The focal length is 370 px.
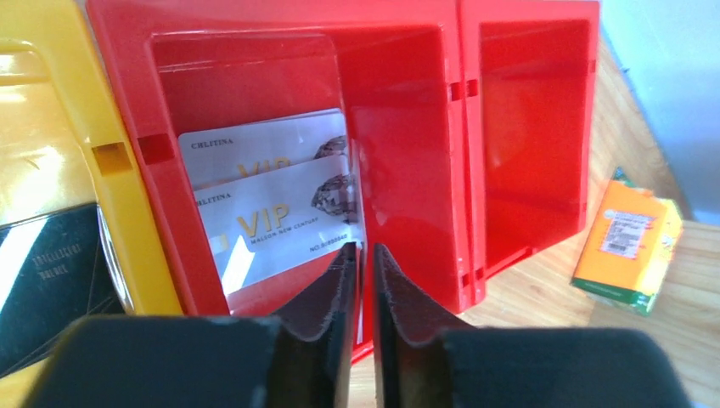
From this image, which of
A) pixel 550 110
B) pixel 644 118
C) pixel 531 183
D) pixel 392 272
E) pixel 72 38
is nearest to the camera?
pixel 72 38

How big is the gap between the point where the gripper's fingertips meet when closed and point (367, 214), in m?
0.07

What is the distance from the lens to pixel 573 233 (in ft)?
0.82

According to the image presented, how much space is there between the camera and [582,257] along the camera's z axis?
0.44 metres

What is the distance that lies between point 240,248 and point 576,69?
0.21 m

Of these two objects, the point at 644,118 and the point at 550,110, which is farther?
the point at 644,118

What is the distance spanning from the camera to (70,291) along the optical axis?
0.15 m

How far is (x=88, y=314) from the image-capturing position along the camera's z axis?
0.15m

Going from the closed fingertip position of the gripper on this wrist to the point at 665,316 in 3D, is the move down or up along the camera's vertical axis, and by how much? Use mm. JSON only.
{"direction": "down", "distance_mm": 115}

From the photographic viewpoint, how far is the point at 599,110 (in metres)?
0.40

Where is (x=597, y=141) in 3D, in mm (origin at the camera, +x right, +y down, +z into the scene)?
(260, -74, 410)

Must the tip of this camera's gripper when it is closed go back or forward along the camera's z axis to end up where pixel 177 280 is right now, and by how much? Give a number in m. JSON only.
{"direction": "back", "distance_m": 0.049}

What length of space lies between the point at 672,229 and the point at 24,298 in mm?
546

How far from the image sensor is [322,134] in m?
0.20

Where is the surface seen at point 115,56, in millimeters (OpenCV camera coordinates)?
(-57, -34, 83)

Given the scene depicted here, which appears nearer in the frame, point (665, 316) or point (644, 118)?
point (665, 316)

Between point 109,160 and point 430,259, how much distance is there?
0.14 meters

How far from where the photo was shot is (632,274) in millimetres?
395

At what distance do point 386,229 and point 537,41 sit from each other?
150 millimetres

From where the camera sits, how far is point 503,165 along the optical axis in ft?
0.90

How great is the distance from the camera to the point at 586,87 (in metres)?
0.21

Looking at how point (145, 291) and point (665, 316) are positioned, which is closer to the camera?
point (145, 291)

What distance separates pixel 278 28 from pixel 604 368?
0.11 m

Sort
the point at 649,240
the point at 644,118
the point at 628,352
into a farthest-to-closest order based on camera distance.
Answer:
1. the point at 644,118
2. the point at 649,240
3. the point at 628,352

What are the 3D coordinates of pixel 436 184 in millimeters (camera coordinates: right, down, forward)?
(32, -11, 167)

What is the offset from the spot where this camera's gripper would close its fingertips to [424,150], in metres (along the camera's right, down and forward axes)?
(0.028, -0.043, 0.017)

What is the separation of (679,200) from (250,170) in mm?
763
